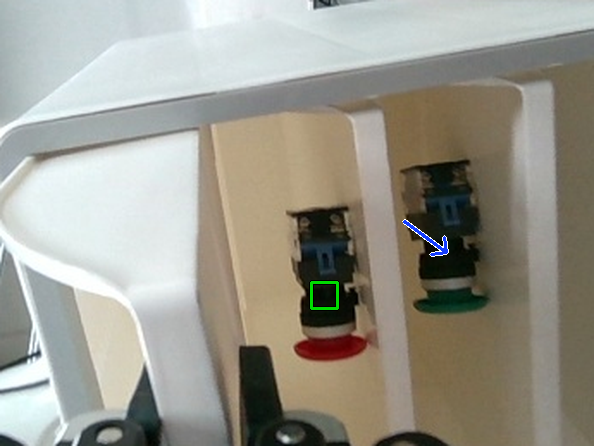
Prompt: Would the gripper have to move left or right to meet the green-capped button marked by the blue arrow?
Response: right

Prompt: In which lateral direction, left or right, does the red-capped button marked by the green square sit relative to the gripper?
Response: right

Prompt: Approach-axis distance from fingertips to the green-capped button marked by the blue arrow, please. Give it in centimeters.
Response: 18.5

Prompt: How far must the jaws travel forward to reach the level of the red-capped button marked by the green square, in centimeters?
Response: 18.1

